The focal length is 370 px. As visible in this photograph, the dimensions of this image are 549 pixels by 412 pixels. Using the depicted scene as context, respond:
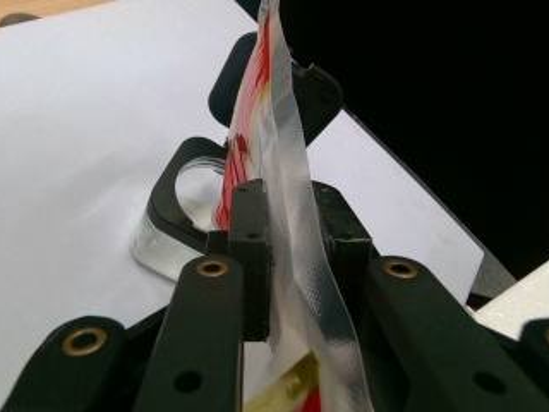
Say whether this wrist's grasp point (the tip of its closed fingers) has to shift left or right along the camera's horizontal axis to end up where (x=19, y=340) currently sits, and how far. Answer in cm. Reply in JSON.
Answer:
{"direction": "left", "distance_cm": 15.9}

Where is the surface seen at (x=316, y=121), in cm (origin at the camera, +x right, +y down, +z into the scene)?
(2.4, -4.9, 21.9)

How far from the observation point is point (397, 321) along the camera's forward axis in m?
0.065

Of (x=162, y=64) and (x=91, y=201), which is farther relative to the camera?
(x=162, y=64)

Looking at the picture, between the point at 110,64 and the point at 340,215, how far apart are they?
34.0 centimetres

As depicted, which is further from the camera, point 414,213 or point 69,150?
point 414,213

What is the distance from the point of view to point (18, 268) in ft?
0.770

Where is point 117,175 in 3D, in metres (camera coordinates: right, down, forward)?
(-0.130, -0.025, 0.299)

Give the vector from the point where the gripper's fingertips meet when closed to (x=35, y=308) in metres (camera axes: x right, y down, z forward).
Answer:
(-0.157, 0.065, 0.118)

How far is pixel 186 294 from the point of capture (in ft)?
0.221

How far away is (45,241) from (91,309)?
0.194ft

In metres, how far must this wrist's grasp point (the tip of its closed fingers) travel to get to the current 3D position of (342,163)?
0.336

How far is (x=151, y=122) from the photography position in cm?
34.0

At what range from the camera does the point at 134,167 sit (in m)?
0.310

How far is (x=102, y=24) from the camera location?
365mm

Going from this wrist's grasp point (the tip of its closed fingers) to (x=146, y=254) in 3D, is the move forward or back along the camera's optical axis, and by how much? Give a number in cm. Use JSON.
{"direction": "forward", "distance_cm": 15.5}

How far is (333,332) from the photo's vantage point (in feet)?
0.245

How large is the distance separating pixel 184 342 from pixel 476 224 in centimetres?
129.6

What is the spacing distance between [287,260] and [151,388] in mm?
42

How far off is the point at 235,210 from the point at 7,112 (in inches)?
11.15

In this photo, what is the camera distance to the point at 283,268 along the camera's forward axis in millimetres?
85

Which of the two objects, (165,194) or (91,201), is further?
(91,201)

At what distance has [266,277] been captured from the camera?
0.085m

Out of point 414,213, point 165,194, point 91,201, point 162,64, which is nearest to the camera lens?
point 165,194

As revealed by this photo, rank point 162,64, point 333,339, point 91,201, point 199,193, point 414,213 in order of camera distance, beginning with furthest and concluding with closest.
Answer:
point 414,213 > point 162,64 > point 199,193 > point 91,201 > point 333,339

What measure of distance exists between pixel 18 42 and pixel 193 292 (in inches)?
14.17

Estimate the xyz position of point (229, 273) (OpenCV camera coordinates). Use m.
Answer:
(-0.009, 0.014, 0.074)
